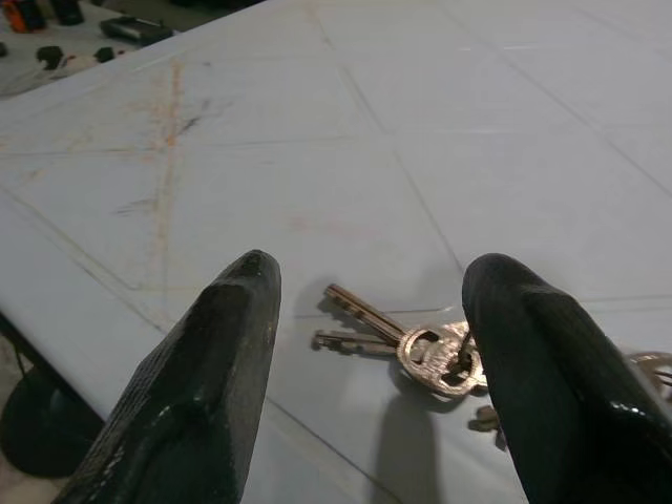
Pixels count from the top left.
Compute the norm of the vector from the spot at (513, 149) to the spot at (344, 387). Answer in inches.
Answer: Approximately 6 inches.
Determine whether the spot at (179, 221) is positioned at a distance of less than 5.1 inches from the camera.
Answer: No.
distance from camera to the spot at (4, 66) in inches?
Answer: Approximately 35 inches.
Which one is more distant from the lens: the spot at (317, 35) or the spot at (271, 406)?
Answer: The spot at (317, 35).
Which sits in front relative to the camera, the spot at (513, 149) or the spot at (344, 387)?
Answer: The spot at (344, 387).
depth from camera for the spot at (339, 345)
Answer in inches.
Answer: Approximately 5 inches.
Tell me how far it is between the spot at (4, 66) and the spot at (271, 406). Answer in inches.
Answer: Approximately 45 inches.
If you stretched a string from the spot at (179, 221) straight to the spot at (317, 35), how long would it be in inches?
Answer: Approximately 8 inches.
